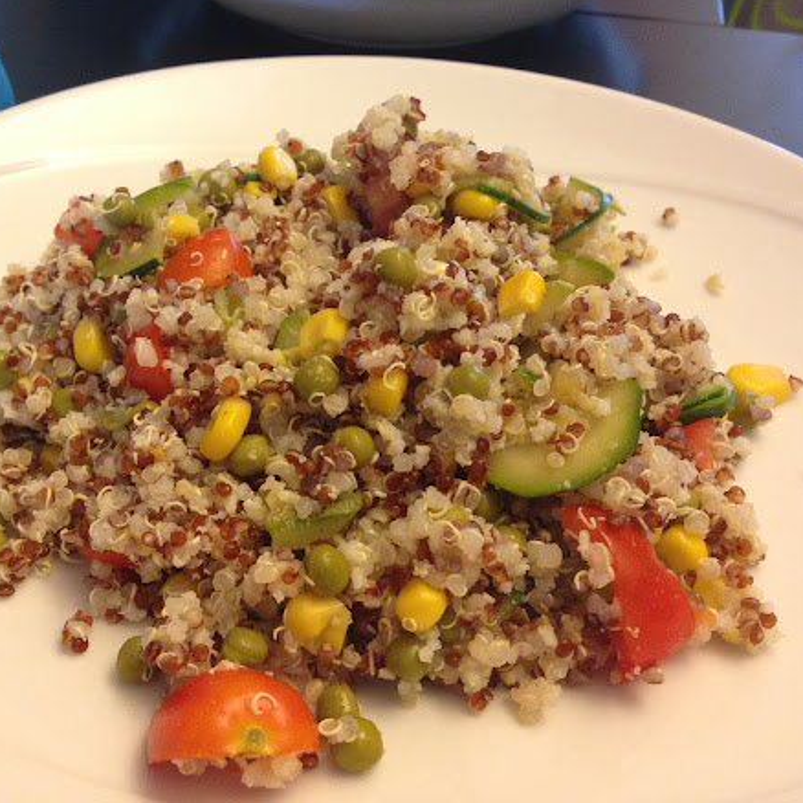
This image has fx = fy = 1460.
Q1. How big is the yellow corn kernel at column 761, row 380 along its longest side?
A1. 12 millimeters

Q2. For the quinoa salad at column 362, row 440 and the yellow corn kernel at column 761, row 380, which is farther from the camera?
[1] the quinoa salad
[2] the yellow corn kernel
A2. 2

